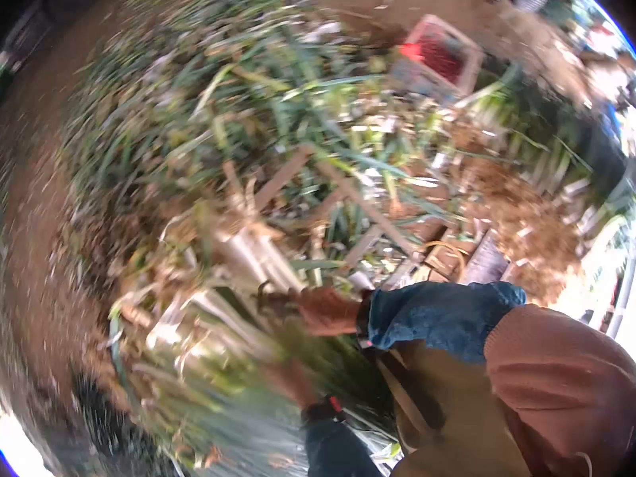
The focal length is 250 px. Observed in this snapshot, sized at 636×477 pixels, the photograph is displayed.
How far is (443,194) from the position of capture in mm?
1095

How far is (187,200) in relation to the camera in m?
0.760

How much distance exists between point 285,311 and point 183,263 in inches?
11.54

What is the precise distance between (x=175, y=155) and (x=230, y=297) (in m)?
0.638

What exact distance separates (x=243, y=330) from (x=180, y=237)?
0.921 feet

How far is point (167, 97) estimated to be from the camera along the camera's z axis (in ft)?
2.588

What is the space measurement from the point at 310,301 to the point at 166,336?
1.271ft

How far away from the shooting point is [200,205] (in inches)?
24.24

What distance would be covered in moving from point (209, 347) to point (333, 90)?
1.055 meters

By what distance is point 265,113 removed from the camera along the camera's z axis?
893 millimetres

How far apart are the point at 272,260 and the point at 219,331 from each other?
0.233 meters

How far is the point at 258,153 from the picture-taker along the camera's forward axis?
93.1 centimetres

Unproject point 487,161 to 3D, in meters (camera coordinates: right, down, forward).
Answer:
(0.846, -0.390, 0.960)

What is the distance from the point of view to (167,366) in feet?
1.681

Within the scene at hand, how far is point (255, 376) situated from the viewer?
529 mm

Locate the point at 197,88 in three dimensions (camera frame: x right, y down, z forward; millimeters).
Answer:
(-517, -656, 819)

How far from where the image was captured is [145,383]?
498 mm

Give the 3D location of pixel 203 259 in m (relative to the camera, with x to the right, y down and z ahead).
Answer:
(-0.287, 0.052, 0.567)
